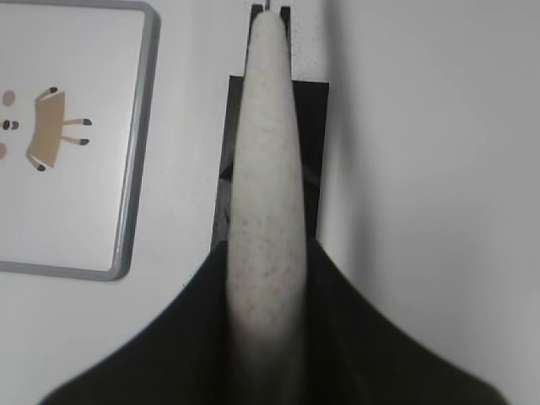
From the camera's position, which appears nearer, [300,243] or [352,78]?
[300,243]

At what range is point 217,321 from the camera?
0.082 metres

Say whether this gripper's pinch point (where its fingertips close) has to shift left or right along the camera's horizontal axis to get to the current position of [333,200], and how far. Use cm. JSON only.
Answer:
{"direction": "right", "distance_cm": 4.9}

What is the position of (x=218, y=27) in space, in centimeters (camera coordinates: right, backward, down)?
(-4.3, -33.6, -12.9)

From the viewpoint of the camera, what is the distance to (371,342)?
71 millimetres

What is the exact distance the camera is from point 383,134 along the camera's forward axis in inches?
12.60

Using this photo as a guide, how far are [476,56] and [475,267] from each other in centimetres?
16.1

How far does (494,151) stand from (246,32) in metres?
0.213

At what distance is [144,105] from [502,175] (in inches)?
11.03

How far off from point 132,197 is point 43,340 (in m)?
0.128

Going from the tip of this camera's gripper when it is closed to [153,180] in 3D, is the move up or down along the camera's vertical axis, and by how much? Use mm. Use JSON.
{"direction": "up", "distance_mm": 31}

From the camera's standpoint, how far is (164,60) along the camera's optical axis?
33.7 centimetres

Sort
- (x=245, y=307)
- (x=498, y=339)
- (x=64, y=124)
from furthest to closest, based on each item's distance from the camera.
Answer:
1. (x=64, y=124)
2. (x=498, y=339)
3. (x=245, y=307)

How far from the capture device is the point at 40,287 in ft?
1.062

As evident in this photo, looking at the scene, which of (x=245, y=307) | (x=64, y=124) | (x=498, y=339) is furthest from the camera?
(x=64, y=124)

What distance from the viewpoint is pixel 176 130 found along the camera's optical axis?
0.331 m

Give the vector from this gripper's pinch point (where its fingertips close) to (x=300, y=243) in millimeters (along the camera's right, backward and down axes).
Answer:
(8, 23, -12)

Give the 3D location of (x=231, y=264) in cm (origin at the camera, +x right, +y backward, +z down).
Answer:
(-0.9, -9.6, 1.8)

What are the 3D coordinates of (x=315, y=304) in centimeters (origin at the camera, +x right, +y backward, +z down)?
(0.9, -8.7, 2.5)

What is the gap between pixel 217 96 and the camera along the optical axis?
331 mm

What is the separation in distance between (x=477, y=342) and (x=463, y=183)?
117mm

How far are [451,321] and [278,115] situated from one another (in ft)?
0.870

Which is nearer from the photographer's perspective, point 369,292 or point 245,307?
point 245,307

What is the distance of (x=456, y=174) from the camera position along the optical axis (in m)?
0.315

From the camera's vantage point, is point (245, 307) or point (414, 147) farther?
point (414, 147)

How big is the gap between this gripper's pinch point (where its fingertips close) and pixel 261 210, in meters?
0.032

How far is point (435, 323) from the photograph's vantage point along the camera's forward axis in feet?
1.007
